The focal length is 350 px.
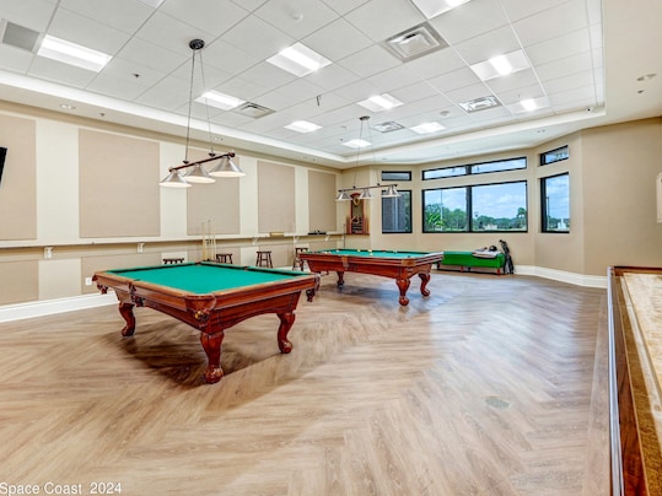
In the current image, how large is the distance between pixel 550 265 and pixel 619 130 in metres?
2.98

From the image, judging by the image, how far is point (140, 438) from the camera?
7.09ft

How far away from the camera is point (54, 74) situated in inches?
182

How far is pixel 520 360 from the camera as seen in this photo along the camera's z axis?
10.4ft

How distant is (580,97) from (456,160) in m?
4.16

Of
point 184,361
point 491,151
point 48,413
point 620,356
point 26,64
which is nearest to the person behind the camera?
point 620,356

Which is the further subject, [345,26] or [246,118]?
[246,118]

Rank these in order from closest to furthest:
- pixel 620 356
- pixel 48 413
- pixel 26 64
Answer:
1. pixel 620 356
2. pixel 48 413
3. pixel 26 64

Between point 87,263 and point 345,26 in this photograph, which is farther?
point 87,263

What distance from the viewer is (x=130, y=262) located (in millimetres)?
6412

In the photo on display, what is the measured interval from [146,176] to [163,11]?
3.77 metres

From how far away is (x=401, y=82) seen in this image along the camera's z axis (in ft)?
16.3

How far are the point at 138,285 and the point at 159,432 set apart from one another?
1520 millimetres

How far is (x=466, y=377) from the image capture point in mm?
2848

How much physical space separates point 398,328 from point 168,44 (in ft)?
13.7

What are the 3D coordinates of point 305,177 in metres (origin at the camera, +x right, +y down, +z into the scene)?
(-0.70, -1.95, 9.70)

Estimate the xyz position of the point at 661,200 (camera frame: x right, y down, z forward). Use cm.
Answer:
(481, -69, 492)

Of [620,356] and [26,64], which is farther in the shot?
[26,64]

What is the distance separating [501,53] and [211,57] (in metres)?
3.47

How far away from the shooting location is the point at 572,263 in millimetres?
6975

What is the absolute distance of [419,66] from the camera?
4.48 meters

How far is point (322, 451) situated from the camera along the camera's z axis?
1.99m

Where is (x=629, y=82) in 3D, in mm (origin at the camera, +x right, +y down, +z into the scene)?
(3867, -2139, 4403)
